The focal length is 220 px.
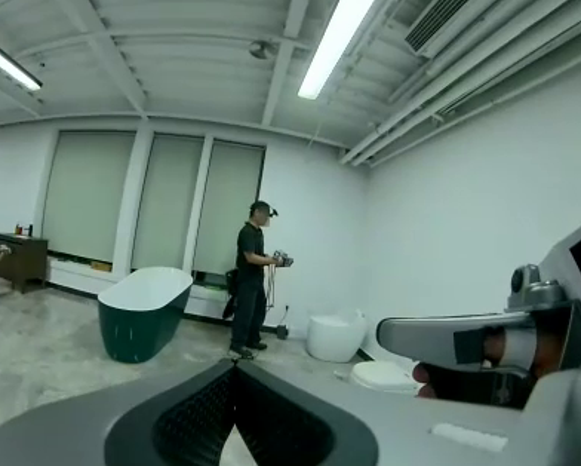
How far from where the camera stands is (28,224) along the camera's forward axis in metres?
1.98

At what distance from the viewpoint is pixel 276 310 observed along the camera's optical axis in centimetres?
293.9

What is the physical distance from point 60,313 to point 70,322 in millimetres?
290

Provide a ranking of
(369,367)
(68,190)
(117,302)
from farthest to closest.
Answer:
(68,190)
(117,302)
(369,367)

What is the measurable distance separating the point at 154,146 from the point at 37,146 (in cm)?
213.1

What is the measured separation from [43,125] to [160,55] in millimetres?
2686

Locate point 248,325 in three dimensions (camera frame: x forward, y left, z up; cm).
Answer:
(205.5, 38.9, -91.1)

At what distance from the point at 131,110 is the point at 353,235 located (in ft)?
11.85

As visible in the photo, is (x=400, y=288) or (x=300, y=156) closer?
(x=400, y=288)

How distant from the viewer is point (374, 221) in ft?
10.18

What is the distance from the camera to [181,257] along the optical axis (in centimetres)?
280.3

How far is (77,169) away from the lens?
2436 mm

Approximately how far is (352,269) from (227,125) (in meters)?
2.71

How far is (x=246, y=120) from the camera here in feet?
9.32

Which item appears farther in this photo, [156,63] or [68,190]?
[68,190]

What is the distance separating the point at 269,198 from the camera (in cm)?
305.3

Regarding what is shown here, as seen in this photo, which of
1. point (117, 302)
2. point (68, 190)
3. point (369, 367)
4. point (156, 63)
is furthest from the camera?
point (68, 190)

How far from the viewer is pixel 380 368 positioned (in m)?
1.38

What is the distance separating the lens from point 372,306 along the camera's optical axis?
2751 mm

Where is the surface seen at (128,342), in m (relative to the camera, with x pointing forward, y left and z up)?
(1.258, 1.180, -0.817)

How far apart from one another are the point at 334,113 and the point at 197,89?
5.658 ft

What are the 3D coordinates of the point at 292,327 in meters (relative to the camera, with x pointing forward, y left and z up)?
(2.973, -0.067, -1.296)

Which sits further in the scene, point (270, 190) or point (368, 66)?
point (270, 190)
